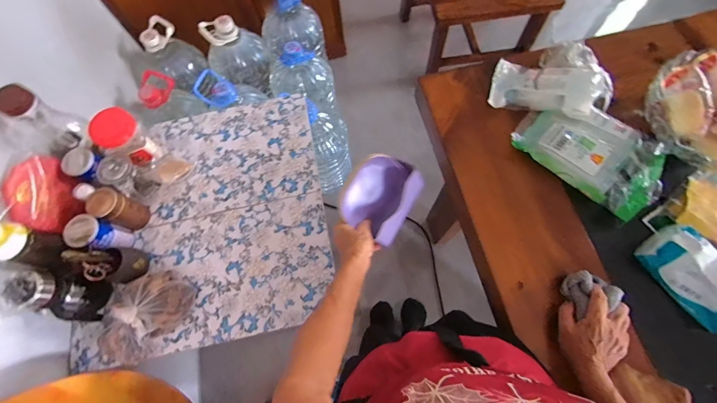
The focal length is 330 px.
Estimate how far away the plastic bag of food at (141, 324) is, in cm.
70.0
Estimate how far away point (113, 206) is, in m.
0.727
